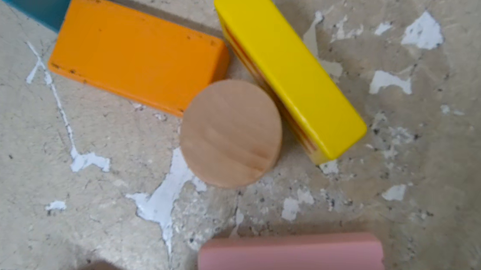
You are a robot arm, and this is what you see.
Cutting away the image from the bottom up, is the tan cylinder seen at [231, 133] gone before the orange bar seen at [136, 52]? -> Yes.
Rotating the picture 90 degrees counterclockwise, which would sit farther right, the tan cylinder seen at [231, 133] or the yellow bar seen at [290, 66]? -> The tan cylinder.
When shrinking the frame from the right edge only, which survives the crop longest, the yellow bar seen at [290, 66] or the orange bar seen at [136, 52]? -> The orange bar.
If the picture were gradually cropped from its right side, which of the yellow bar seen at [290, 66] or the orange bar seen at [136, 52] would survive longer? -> The orange bar.
